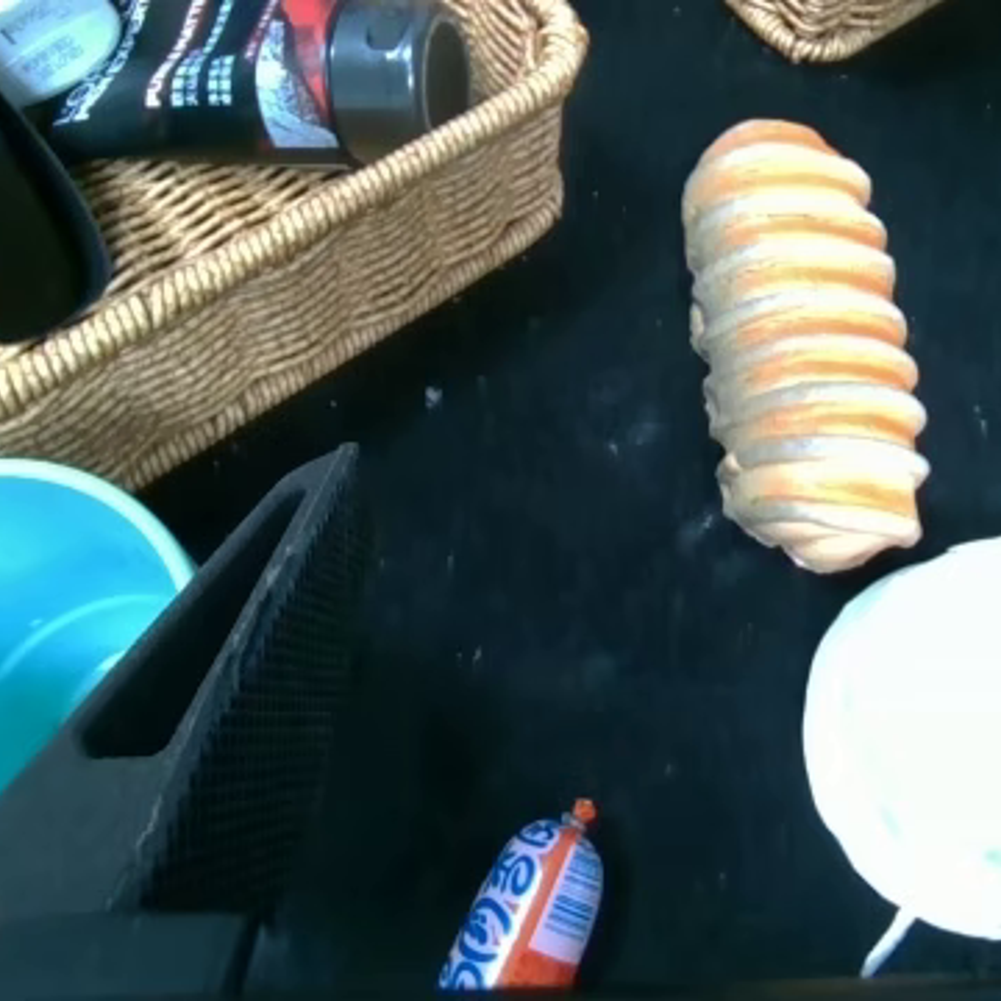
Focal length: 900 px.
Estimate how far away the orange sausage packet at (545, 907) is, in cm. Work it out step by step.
Actual span: about 2.8 cm
Endpoints: (486, 880), (594, 930)
Span in the image = sqrt((594 - 486)^2 + (930 - 880)^2) = 119 px
Depth = focal length * actual span / span in the image = 900 * 2.8 / 119 = 21.2 cm
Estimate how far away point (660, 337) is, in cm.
28.8
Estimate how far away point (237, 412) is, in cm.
25.7
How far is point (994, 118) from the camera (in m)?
0.339
